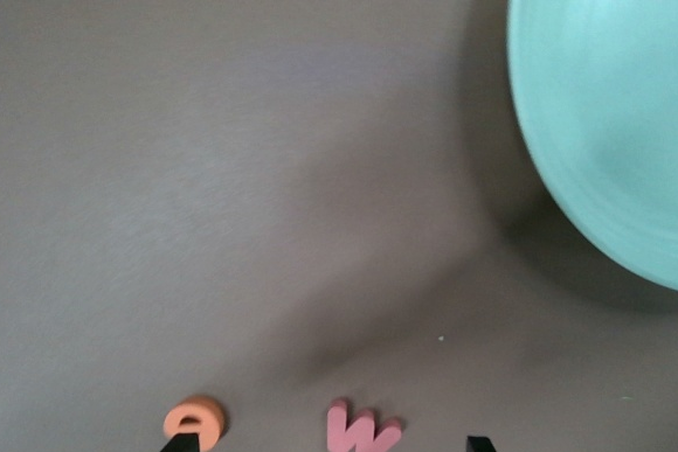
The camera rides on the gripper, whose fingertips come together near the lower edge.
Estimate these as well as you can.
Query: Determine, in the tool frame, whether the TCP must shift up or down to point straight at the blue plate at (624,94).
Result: Up.
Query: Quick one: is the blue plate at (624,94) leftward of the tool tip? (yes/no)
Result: No.
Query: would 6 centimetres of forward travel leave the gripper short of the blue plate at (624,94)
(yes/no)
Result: No.
